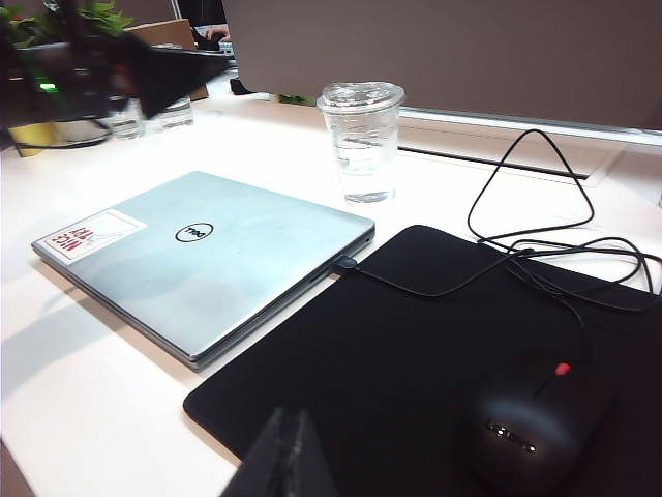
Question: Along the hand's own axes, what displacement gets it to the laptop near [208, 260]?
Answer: It's 11.8 centimetres left, 16.0 centimetres down and 30.5 centimetres forward in the gripper's frame.

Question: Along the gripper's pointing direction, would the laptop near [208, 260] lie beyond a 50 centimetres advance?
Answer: No.

